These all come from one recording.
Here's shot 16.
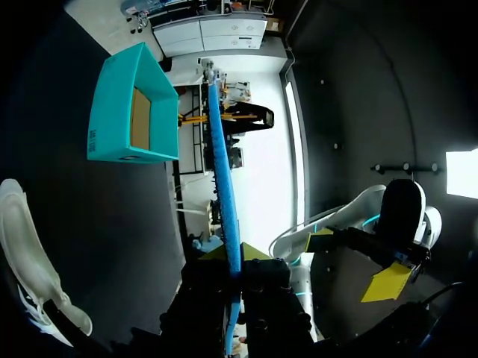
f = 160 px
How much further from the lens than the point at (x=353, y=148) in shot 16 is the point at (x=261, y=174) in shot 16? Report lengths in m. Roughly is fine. 0.9
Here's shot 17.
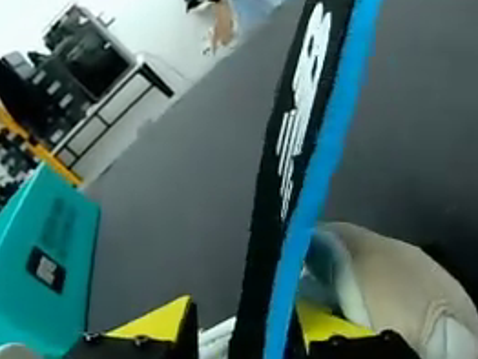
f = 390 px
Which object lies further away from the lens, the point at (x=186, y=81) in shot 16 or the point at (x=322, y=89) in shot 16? point at (x=322, y=89) in shot 16
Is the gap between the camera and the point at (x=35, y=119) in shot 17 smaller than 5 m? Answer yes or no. Yes.
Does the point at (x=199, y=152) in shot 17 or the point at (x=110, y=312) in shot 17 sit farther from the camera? point at (x=199, y=152) in shot 17
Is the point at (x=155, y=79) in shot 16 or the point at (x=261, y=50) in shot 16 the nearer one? point at (x=155, y=79) in shot 16
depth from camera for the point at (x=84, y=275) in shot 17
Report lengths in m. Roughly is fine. 0.5
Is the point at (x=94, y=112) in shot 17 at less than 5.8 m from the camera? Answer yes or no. Yes.
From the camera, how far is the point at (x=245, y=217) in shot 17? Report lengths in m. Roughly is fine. 0.4
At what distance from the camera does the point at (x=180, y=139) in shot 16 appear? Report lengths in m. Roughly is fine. 3.0
